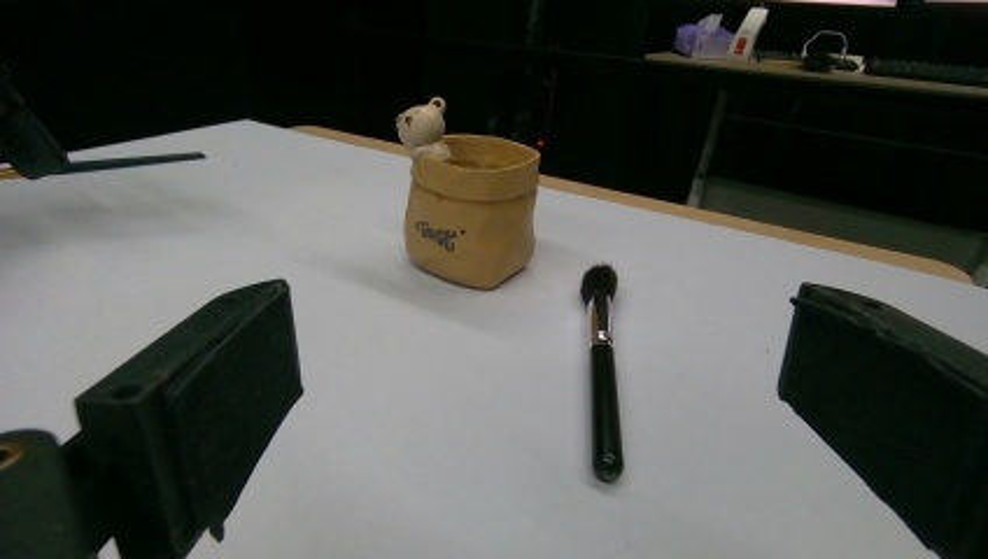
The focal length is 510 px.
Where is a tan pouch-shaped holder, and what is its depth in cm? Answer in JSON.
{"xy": [471, 194], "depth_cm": 28.2}
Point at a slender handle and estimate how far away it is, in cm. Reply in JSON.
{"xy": [609, 457], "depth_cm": 18.7}
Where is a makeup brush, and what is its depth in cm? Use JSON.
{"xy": [597, 287], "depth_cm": 29.2}
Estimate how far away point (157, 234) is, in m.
0.364
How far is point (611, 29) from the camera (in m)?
1.554
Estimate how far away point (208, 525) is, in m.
0.065
